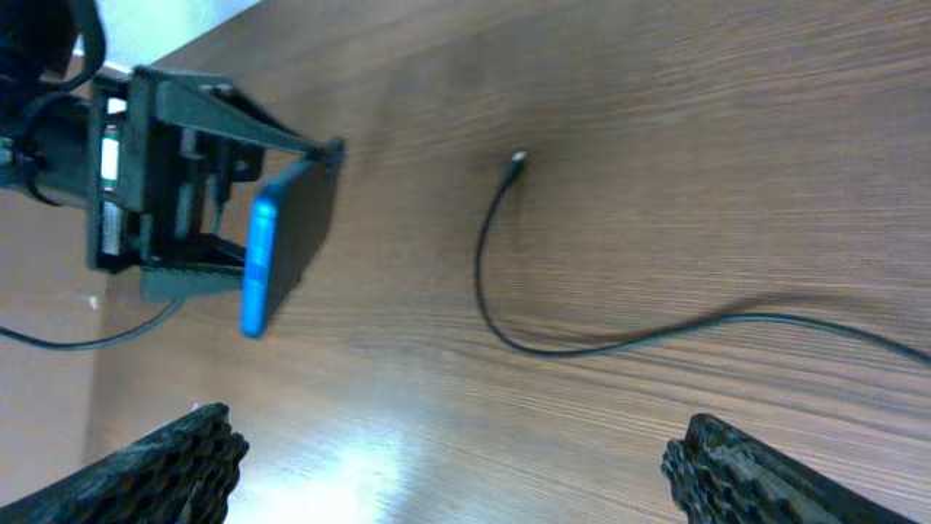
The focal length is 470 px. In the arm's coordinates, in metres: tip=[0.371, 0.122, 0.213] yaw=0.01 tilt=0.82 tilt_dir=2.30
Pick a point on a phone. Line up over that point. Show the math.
Phone: pixel (293, 205)
Where the gripper would land: (685, 370)
Gap right in the picture ~ -0.127 m
Gap up in the picture ~ 0.076 m
Picture right, in the arm's axes = (cos(yaw), sin(yaw)) = (cos(0.01), sin(0.01)) = (1.000, 0.010)
Picture up, in the arm's axes = (-sin(yaw), cos(yaw)) = (-0.010, 1.000)
Move = gap right * picture right + gap up * picture up = -0.127 * (1.000, 0.010) + 0.076 * (-0.010, 1.000) = (-0.128, 0.075) m
Goal = tip + move = (0.371, 0.122) + (-0.128, 0.075) = (0.243, 0.197) m
Distance to move = sqrt((-0.128)**2 + 0.075**2) = 0.148 m
Lined up before the move (within 0.02 m)? 0.148 >= 0.02, so no
